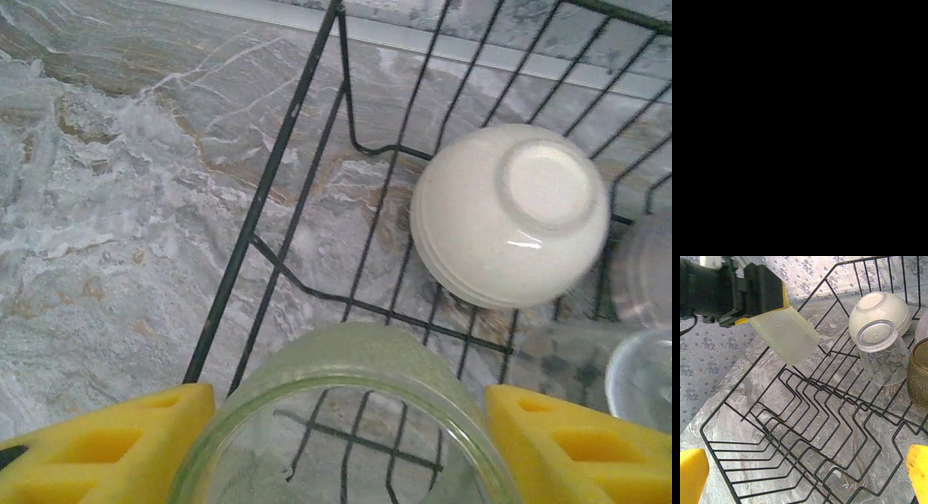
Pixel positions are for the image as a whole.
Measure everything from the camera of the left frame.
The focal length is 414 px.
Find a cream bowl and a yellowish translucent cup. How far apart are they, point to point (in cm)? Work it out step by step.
Cream bowl: pixel (509, 216), depth ≈ 20.5 cm
Yellowish translucent cup: pixel (347, 367), depth ≈ 6.8 cm
Difference in the image plane ≈ 9.1 cm
Depth difference = 20.5 − 6.8 = 13.7 cm
Straight-line distance = √(difference in the image plane² + depth difference²) = √(9.1² + 13.7²) = 16.4 cm
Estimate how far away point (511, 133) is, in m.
0.226
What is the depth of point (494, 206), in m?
0.208
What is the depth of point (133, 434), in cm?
6.9
